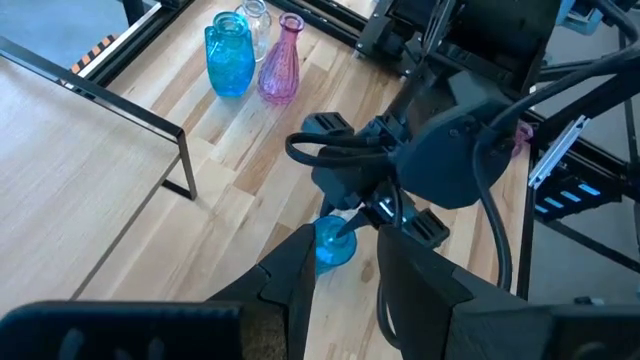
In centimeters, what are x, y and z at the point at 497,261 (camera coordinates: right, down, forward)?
(29.8, 13.3, 54.6)

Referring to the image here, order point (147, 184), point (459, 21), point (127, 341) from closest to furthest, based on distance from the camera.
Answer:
point (127, 341), point (459, 21), point (147, 184)

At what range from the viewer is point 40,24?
1.428 metres

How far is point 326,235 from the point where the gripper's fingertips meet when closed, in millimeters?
278

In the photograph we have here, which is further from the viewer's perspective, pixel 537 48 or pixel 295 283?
pixel 537 48

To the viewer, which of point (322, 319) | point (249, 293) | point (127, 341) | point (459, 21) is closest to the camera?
point (127, 341)

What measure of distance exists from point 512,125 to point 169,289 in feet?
1.329

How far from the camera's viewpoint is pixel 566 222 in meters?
1.764

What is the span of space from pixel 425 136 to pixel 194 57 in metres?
0.486

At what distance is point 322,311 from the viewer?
0.440 meters

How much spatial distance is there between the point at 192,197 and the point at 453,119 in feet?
1.203

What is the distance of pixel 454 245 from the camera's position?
536 mm

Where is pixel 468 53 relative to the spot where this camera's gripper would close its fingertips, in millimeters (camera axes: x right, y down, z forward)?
(90, -107, 110)

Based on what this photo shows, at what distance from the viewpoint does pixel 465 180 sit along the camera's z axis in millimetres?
207

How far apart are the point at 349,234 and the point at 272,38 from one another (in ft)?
1.373

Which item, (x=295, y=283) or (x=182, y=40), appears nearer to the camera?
(x=295, y=283)

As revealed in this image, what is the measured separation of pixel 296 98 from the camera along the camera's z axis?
0.569 metres

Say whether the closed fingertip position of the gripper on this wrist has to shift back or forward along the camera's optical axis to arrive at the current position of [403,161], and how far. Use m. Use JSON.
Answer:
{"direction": "forward", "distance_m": 0.097}

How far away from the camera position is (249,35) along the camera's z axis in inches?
17.98

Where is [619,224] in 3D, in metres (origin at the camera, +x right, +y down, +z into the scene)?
(1.740, 0.243, 1.875)

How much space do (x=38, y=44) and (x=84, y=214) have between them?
1.635m

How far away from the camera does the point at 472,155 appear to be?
0.644 feet

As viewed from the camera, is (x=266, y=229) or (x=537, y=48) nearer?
(x=537, y=48)

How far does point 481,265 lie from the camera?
0.534 m

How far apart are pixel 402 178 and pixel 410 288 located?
0.456ft

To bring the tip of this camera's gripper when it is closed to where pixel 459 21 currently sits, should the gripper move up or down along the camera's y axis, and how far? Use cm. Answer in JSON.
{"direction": "up", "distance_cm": 13.0}

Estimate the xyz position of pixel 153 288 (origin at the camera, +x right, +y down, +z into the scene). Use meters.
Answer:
(-0.208, 0.130, 0.397)
